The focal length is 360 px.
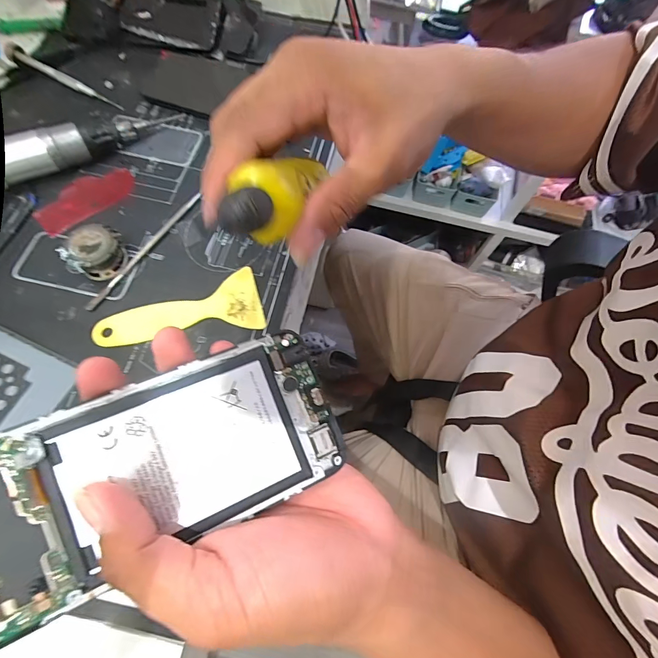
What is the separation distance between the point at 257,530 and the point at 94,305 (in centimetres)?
22.5

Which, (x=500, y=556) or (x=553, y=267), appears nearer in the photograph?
(x=500, y=556)

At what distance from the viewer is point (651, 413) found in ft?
0.632

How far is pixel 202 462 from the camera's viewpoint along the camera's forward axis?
0.517 ft

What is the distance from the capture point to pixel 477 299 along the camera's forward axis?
49.8 centimetres

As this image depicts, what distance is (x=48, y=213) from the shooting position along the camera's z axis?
305 mm

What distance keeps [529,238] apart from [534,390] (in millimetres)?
823

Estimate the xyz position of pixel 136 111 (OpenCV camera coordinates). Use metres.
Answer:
(-0.188, -0.211, 0.351)

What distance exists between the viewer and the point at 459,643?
0.163m

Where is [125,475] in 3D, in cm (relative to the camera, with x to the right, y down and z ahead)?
(-8.3, 6.0, 14.8)

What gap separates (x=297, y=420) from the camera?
0.172 metres

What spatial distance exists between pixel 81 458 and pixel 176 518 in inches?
1.78

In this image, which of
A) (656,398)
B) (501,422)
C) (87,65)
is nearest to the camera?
(656,398)

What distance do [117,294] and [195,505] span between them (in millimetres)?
197

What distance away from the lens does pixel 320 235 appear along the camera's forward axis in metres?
0.179

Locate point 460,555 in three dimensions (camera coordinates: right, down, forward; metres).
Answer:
(0.136, 0.234, 0.373)

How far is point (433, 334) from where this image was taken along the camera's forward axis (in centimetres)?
49.4

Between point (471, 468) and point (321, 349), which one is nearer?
point (471, 468)

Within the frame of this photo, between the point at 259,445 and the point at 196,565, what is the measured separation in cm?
5.0

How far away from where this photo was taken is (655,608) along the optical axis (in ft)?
0.495

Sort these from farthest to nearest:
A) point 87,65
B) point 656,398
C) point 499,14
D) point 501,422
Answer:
point 499,14 → point 87,65 → point 501,422 → point 656,398

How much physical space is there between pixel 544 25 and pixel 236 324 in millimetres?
845

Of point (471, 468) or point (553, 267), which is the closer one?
point (471, 468)
